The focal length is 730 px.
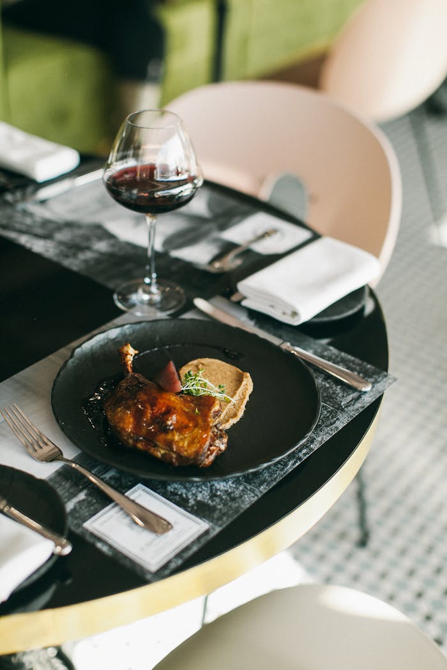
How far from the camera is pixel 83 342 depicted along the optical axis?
713 millimetres

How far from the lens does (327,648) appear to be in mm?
718

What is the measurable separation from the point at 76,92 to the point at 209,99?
1185 millimetres

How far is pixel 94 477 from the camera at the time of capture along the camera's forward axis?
58 centimetres

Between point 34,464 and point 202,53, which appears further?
point 202,53

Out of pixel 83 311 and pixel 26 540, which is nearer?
pixel 26 540

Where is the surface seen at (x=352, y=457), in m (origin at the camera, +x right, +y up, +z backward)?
(0.11, -0.11, -0.64)

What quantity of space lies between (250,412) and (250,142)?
0.96 metres

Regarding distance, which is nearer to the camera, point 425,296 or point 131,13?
point 425,296

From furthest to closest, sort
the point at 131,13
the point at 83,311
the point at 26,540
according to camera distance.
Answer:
the point at 131,13
the point at 83,311
the point at 26,540

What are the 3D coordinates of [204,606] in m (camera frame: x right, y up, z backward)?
(-0.03, -0.38, -1.02)

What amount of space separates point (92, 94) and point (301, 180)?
1382mm

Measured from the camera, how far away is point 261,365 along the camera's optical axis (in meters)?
0.72

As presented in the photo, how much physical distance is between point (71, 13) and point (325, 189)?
5.65 ft

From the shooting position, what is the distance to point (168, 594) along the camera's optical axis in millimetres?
531

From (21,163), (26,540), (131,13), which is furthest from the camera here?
(131,13)

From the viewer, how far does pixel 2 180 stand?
1.07m

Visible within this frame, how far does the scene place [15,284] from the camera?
87 cm

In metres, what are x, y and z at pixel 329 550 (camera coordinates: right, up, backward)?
(0.19, -0.39, -1.32)

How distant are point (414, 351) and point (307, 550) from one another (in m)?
0.74

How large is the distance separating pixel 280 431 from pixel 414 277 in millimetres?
1662

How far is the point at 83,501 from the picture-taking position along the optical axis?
58cm

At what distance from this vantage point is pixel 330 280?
858 millimetres
